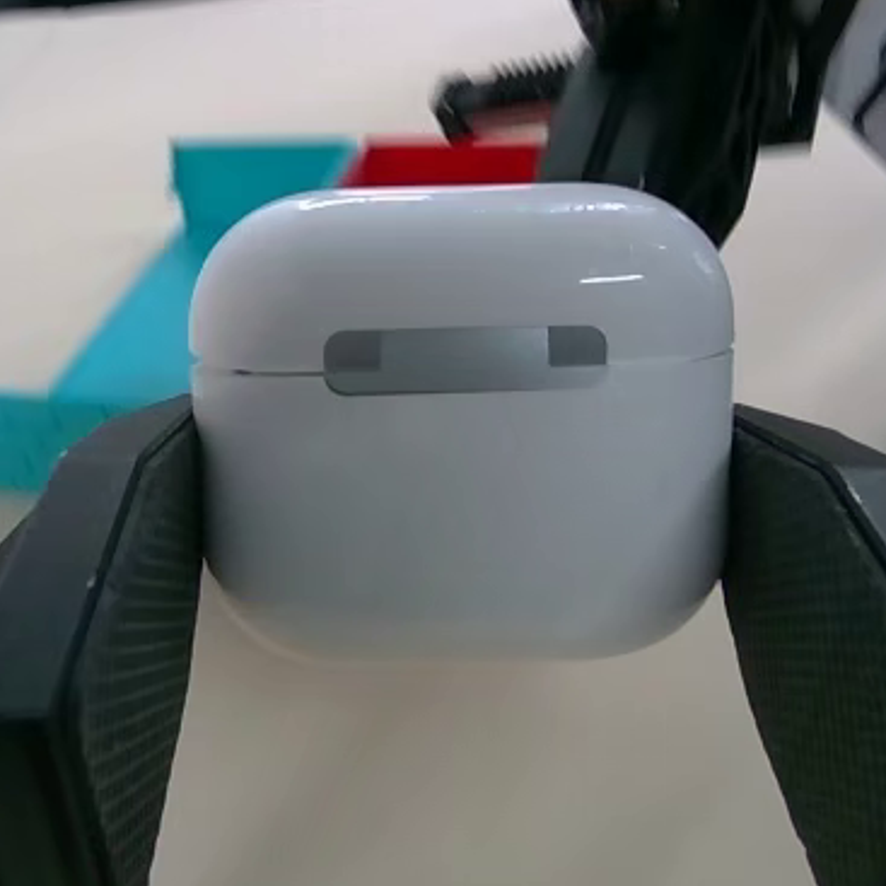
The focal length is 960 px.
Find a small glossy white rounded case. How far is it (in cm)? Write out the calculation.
Position in the image: (462, 389)
Opposite edges: (196, 420), (730, 420)
Size in pixels = 730 - 196 = 534 px
Actual size ≈ 5.1 cm
Depth = focal length * actual size / size in pixels = 960 * 5.1 / 534 = 9.2 cm
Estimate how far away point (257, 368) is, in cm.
8.8
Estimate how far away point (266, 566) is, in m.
0.090
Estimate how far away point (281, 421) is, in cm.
8.8
